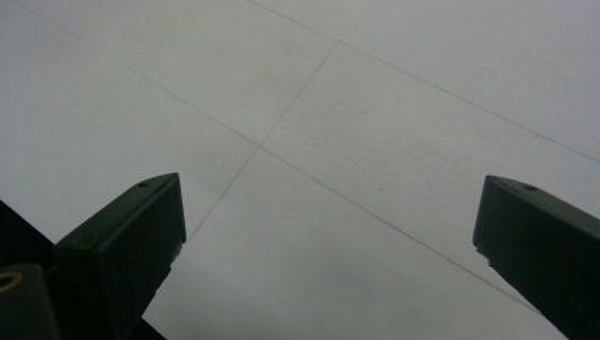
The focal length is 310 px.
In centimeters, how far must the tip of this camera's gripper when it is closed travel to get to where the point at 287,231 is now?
6.3

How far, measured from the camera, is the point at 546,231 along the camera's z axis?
7.1cm

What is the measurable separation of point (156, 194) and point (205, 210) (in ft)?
0.32

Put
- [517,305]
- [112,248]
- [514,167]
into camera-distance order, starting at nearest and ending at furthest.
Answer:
1. [112,248]
2. [517,305]
3. [514,167]

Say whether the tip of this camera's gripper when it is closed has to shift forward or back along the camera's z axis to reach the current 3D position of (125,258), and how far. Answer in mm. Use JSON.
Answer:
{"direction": "back", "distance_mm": 48}

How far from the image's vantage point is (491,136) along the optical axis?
7.10 inches

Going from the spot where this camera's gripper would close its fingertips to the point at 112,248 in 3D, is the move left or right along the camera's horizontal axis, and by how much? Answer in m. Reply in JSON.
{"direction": "left", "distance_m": 0.046}

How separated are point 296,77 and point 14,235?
0.621 feet

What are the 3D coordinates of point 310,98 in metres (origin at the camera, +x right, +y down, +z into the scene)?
(0.007, -0.045, 0.195)

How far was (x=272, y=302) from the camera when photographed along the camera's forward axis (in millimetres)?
156

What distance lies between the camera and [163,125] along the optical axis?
0.19m

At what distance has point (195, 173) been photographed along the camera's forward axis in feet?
0.59

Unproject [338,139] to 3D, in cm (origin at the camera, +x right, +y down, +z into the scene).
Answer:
(2.4, -1.8, 18.5)

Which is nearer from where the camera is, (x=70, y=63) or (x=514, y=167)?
(x=514, y=167)

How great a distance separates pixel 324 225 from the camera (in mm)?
168

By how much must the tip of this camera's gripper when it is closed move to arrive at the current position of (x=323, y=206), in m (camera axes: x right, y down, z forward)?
(0.004, 0.014, 0.059)

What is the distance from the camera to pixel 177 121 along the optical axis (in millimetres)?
194

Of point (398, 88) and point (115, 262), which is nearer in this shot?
point (115, 262)

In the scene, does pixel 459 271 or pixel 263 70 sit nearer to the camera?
pixel 459 271

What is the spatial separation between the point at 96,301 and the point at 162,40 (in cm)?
20.7

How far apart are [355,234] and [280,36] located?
0.14 m

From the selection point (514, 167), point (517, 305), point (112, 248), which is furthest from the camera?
point (514, 167)

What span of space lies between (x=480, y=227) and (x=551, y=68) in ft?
0.55

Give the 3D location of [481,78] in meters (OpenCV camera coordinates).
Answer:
(0.116, -0.058, 0.195)

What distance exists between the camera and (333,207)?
0.17 m

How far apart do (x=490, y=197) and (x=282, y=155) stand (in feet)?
0.38

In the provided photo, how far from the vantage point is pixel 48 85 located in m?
0.21
